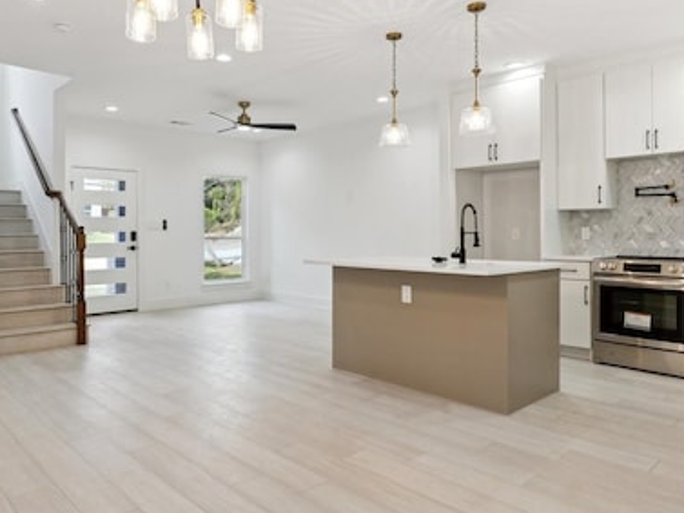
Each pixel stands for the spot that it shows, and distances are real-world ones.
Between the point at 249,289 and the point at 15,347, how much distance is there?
4787 millimetres

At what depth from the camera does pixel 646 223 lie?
532 cm

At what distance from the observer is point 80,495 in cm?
244

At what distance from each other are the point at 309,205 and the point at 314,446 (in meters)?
6.28

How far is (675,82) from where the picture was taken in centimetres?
484

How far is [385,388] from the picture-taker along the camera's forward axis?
4.20 meters

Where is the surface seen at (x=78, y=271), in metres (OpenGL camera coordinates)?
(-2.95, -0.16, -5.90)

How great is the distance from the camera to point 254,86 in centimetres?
616

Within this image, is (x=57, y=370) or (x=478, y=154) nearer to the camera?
(x=57, y=370)

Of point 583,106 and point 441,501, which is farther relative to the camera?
point 583,106

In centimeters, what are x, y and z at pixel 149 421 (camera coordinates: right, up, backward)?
(-124, -106, -341)

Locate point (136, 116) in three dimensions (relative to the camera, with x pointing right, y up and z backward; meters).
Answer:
(-3.00, 2.03, -7.69)

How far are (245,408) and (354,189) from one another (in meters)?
5.13

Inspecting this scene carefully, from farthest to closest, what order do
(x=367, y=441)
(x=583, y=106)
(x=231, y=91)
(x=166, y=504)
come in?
(x=231, y=91)
(x=583, y=106)
(x=367, y=441)
(x=166, y=504)

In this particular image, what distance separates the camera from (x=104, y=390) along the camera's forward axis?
4.07 metres

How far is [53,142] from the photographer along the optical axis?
6564mm

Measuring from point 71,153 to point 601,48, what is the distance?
6.71 metres

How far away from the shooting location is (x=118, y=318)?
24.7 feet

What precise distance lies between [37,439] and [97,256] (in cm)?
517

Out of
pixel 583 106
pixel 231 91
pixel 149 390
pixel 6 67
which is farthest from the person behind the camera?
pixel 6 67

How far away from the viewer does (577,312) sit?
523cm

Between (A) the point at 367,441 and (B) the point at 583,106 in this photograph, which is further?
(B) the point at 583,106

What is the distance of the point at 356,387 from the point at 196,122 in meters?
5.44
